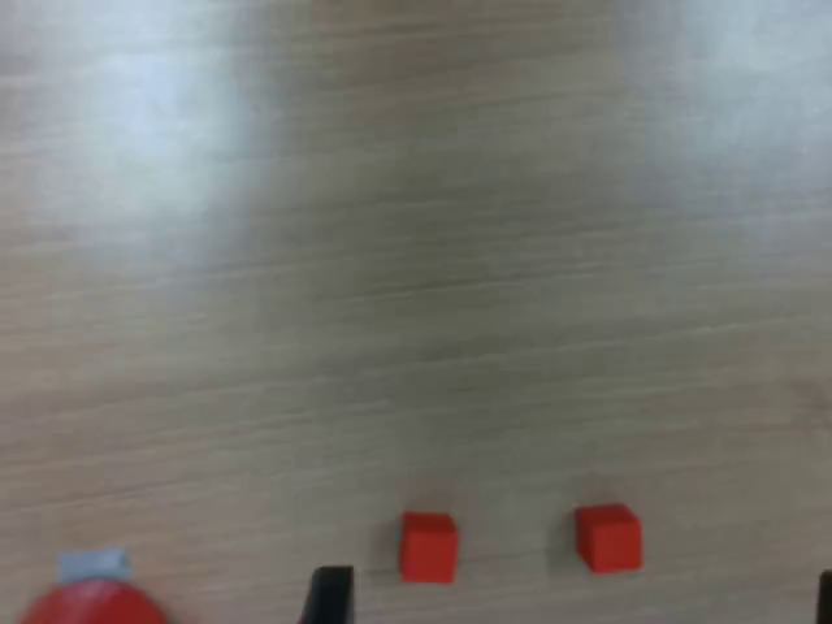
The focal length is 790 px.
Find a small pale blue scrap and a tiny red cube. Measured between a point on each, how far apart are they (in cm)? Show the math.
Small pale blue scrap: pixel (96, 564), depth ≈ 39.5 cm
Tiny red cube: pixel (432, 536), depth ≈ 38.6 cm
Gap across the image ≈ 16.6 cm
Depth gap = 39.5 - 38.6 = 0.9 cm
Distance = sqrt(gap across the image^2 + depth gap^2) = sqrt(16.6^2 + 0.9^2) = 16.6 cm
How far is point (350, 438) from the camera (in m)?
0.40
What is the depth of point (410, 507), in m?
0.41
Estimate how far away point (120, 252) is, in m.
0.38
